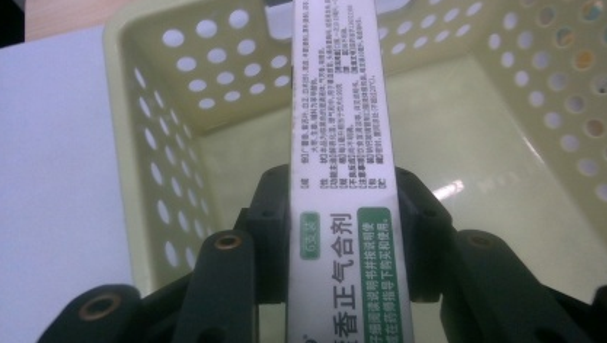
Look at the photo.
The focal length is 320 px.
| pixel (419,148) camera range (millimetres) | 191 |
| the basket located at (163,135)/the medicine box located at (342,143) farther from lens | basket |
| the medicine box located at (342,143) / the basket located at (163,135) distance (millimetres) | 90 |
| pixel (315,147) z-depth (millimetres) | 89 |
| pixel (481,96)/pixel (366,246) closer to camera | pixel (366,246) |
